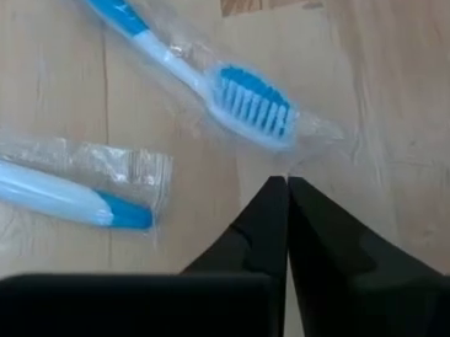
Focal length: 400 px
For alignment with the blue-and-white toothbrush at pixel (39,191), what lateral step should the arm take in cm? Answer in JSON. Use signs: + is right.
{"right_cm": -7.7}
How far forward, along the gripper's axis, is the blue-and-white toothbrush at pixel (39,191) from the tips of the jaws in cm? Answer in JSON.
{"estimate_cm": 1.6}
For the gripper to line up with the blue-and-white toothbrush at pixel (39,191), what vertical move in the tool frame is needed in cm? Answer in JSON. Count down as positive.
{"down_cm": 0.9}
